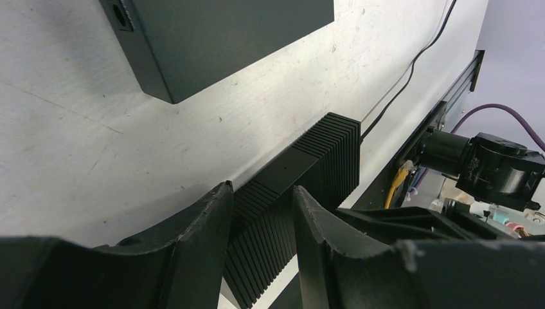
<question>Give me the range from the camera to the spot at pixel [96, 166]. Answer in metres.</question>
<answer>0.108</answer>
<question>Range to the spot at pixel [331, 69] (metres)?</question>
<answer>0.203</answer>
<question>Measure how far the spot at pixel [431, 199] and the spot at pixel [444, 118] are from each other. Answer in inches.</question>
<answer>12.9</answer>
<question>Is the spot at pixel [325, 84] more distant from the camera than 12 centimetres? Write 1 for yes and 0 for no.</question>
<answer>1</answer>
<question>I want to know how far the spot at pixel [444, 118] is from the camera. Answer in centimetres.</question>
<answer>49.6</answer>
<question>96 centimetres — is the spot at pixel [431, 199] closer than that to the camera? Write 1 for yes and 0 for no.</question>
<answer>1</answer>
